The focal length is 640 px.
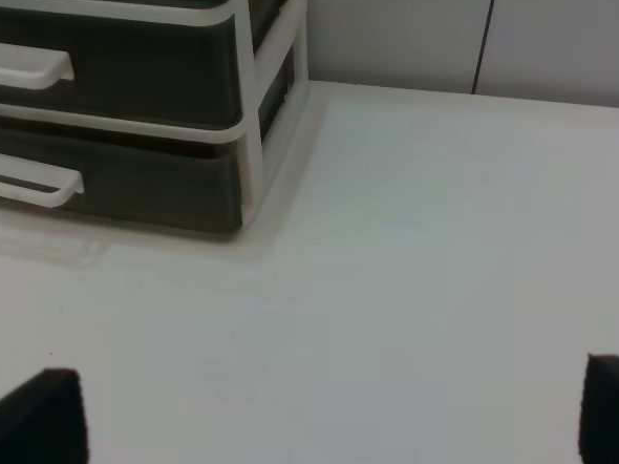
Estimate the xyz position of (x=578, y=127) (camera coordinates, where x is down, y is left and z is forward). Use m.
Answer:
(-0.102, -0.263, 0.628)

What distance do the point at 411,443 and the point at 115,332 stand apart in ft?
0.713

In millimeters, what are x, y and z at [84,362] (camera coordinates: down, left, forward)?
(89, 153, 439)

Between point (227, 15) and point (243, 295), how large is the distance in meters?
0.199

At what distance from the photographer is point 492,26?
2.143 ft

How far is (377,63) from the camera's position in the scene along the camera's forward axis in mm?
704

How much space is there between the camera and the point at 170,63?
0.430 meters

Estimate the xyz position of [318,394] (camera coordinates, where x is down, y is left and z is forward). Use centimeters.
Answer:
(10.8, -0.6, 42.5)

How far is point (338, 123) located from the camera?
0.634 metres

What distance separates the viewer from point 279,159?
1.940 ft

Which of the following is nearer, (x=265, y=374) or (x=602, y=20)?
(x=265, y=374)

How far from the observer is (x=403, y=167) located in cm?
58.7

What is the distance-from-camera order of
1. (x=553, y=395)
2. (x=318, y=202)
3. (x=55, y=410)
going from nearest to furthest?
(x=55, y=410), (x=553, y=395), (x=318, y=202)

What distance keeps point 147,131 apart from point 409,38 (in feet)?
1.093

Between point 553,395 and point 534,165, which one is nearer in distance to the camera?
point 553,395

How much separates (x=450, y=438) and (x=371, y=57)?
1.430 ft

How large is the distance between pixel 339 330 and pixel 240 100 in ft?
0.588

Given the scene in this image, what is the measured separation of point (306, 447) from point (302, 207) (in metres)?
0.215

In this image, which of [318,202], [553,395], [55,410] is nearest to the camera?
[55,410]

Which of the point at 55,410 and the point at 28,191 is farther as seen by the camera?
the point at 28,191

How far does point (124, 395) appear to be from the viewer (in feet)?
1.389

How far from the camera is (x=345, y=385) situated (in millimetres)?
429

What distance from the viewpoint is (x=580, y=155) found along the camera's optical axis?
0.598 metres
